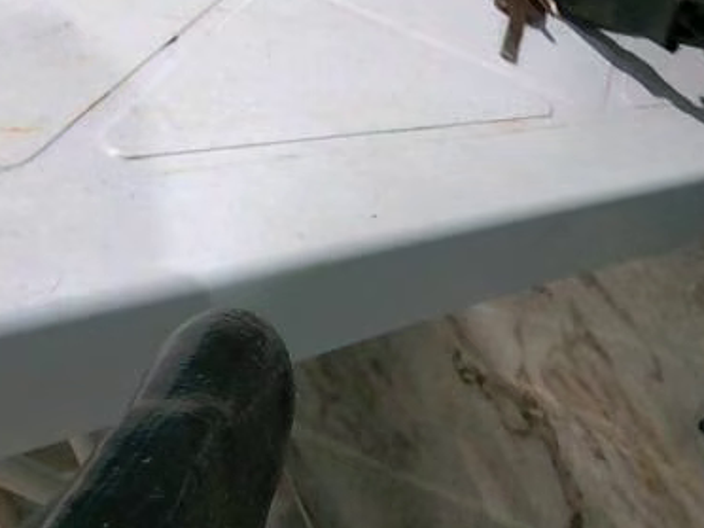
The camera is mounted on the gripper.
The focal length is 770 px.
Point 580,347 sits 116.4cm from the camera.
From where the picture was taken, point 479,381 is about 105.2cm away.
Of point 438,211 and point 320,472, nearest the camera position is point 438,211.
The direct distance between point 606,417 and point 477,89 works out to 96.2cm.
